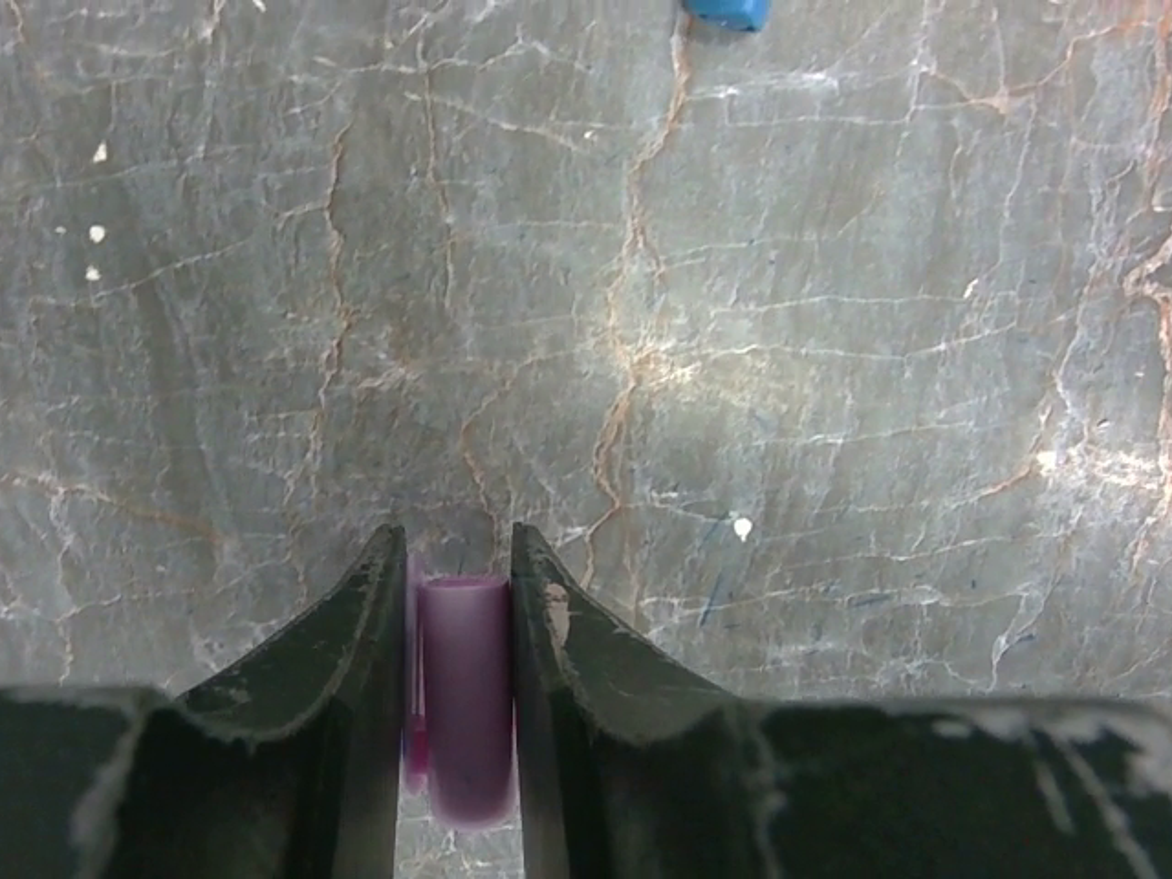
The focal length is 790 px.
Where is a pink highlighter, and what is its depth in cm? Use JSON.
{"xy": [460, 759], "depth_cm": 12.2}
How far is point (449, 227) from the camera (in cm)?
13.6
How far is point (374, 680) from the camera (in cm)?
9.7
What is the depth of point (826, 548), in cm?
15.8
